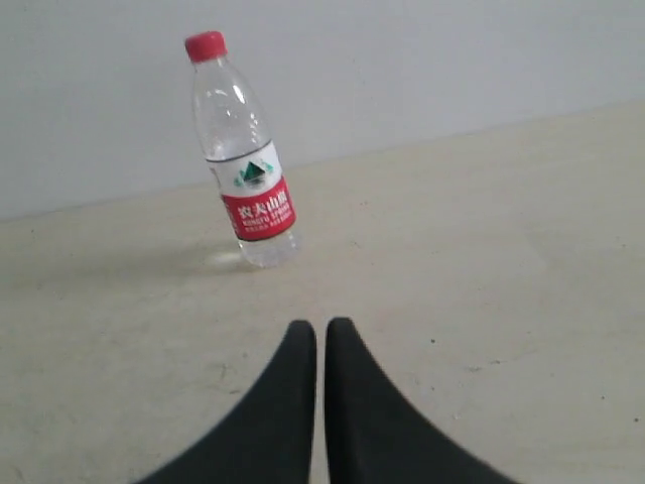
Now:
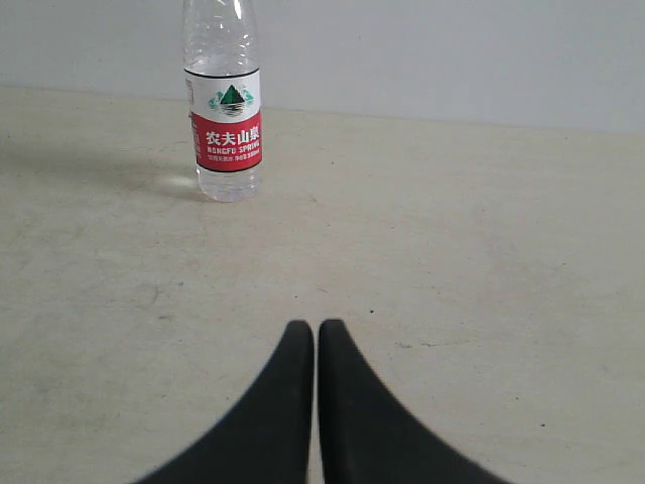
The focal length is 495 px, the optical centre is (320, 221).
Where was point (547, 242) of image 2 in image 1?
[599, 228]
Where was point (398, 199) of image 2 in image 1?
[436, 222]
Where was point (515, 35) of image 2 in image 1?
[512, 36]
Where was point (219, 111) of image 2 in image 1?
[244, 187]
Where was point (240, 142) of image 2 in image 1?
[271, 209]
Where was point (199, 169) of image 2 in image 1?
[240, 243]
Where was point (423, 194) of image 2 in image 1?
[460, 211]
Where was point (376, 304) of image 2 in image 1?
[436, 332]
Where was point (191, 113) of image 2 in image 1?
[221, 195]
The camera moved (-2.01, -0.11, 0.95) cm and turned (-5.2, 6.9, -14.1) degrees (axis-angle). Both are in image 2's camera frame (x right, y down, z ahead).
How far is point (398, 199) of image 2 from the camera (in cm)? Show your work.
Same point in image 1: (436, 222)
Lens distortion: small
Without the rotation = (436, 222) rotated by (5.2, -6.9, 14.1) degrees = (377, 198)
Shift in x = 377 - 398 = -21 px
Pixels from centre = 377 - 320 = 57 px
Depth = (focal length × move right - pixels from centre × move ahead) / shift = (495 × (-2.01) - 57 × 0.95) / (-21) = (-994.95 - 54.15) / (-21) = -1049.1 / (-21) = 50.0 cm
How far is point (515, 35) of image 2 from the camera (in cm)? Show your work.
Same point in image 1: (512, 36)
Lens distortion: small
Without the rotation = (512, 36) rotated by (5.2, -6.9, 14.1) degrees = (495, 38)
Shift in x = 495 - 515 = -20 px
Pixels from centre = 495 - 320 = 175 px
Depth = (focal length × move right - pixels from centre × move ahead) / shift = (495 × (-2.01) - 175 × 0.95) / (-20) = (-994.95 - 166.25) / (-20) = -1161.2 / (-20) = 58.1 cm
